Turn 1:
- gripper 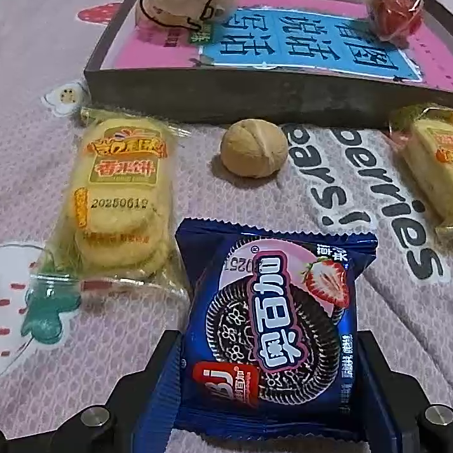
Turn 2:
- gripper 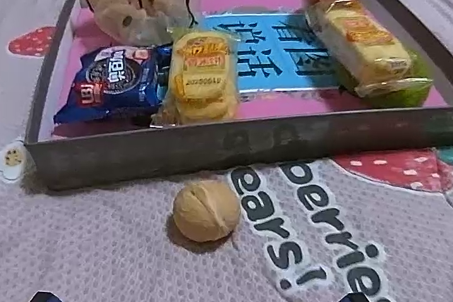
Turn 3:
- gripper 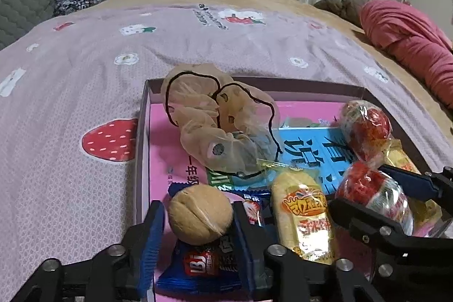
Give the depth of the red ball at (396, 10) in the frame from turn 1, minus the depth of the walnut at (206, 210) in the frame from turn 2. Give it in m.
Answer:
0.099m.
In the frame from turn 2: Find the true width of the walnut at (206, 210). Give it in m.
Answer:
0.034m.
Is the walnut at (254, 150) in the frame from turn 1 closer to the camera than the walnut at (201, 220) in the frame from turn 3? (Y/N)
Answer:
N.
